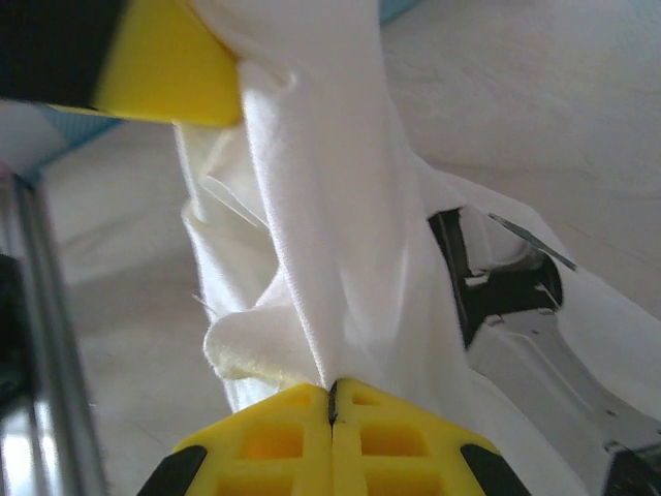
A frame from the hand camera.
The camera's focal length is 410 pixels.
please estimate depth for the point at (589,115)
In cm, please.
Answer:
Looks like 37 centimeters.
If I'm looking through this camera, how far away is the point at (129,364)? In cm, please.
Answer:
That's 33 centimeters.
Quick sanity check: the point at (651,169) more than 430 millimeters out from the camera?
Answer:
no
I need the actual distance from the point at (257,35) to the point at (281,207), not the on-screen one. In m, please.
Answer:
Approximately 0.04 meters.
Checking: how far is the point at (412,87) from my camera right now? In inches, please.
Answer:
About 18 inches.
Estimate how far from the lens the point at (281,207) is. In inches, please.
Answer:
Close to 4 inches.
